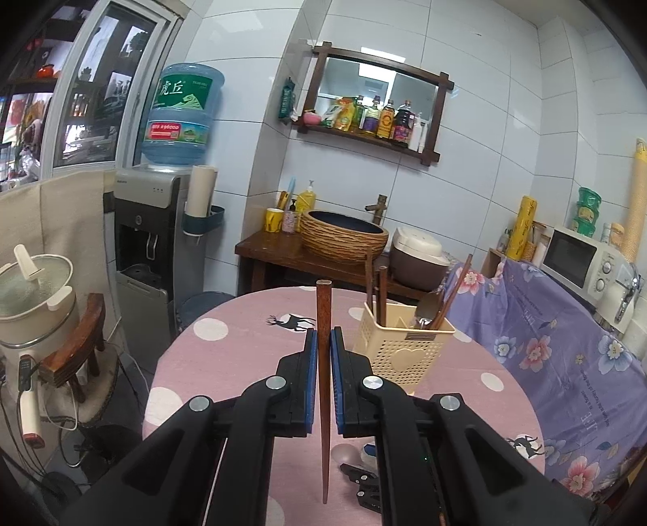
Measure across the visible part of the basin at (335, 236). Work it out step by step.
Real size ~ 34.2 cm
Opposite edges: (301, 227), (383, 249)
Size in the image = sqrt((383 - 301)**2 + (249 - 227)**2) = 85 px
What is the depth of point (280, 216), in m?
1.165
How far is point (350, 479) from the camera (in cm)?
21.4
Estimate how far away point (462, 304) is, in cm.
85.6
